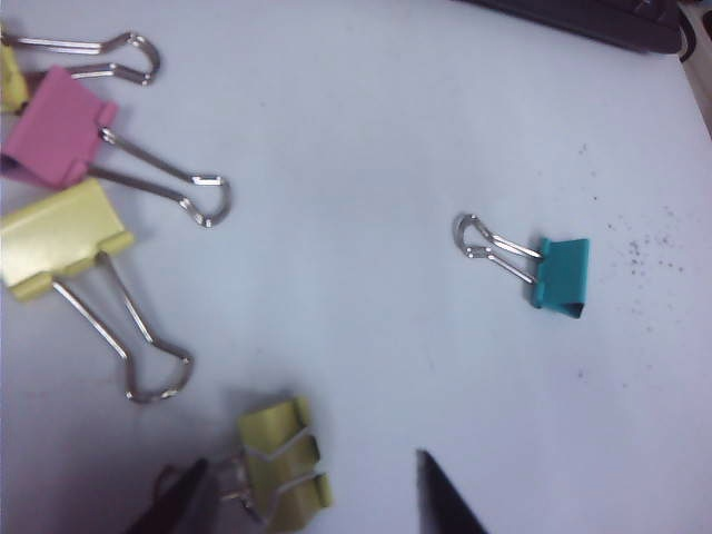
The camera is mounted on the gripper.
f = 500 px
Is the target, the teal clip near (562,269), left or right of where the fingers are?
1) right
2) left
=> 1)
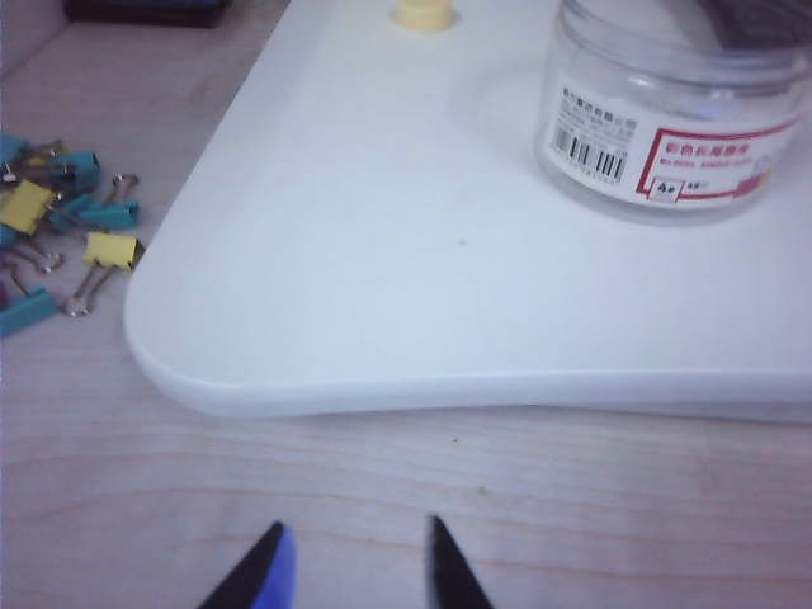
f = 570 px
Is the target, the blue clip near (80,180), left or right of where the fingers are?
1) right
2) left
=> 2)
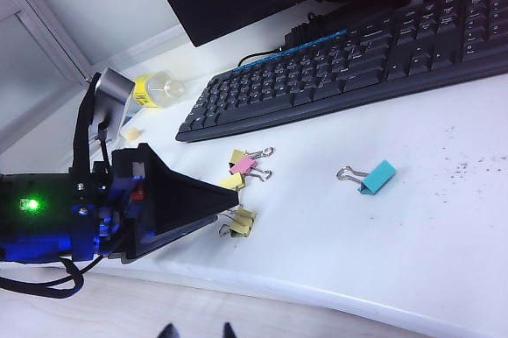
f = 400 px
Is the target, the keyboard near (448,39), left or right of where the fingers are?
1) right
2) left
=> 1)
